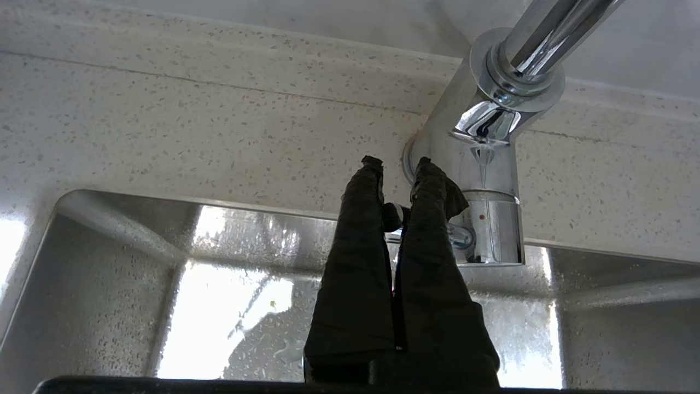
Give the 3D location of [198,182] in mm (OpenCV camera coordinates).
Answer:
(-108, -14, 251)

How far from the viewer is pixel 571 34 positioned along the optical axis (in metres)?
0.140

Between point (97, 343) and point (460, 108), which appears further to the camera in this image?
point (97, 343)

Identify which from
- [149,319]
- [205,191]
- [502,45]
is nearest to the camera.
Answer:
[502,45]

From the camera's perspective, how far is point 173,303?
40.9 centimetres

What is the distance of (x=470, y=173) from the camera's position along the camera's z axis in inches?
7.96

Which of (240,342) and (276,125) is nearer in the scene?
(276,125)

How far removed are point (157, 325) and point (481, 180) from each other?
1.207 feet

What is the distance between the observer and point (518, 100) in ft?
0.587

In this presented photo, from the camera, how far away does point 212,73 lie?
0.267 metres

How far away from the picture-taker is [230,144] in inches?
10.33

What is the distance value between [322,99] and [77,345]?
0.260 m

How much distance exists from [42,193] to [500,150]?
28.9 cm

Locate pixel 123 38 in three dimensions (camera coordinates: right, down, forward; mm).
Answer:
(-157, -113, 244)

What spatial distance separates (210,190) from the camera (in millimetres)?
251

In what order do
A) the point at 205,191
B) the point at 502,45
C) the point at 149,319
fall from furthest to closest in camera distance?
the point at 149,319 > the point at 205,191 > the point at 502,45

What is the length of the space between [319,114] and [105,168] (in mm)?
156

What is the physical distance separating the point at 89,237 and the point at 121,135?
77mm

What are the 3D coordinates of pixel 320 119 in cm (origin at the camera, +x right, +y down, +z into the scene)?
(-2.4, -6.5, 28.0)

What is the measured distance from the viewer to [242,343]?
41.2 cm

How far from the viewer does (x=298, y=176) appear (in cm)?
26.3

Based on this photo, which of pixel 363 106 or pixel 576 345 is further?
pixel 576 345

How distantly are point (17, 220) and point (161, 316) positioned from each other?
0.668 feet
